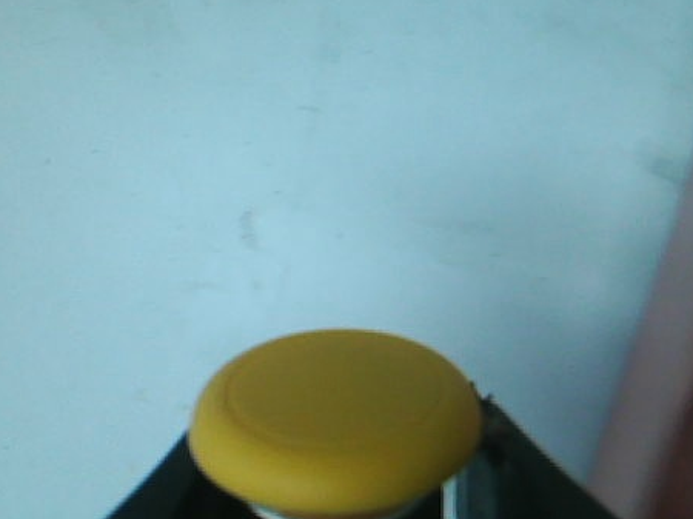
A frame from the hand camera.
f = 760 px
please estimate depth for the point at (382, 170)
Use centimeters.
29.2
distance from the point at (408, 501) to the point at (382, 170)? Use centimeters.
21.4
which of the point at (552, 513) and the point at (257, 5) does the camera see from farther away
point at (257, 5)
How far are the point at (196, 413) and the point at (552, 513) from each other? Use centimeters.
4.4
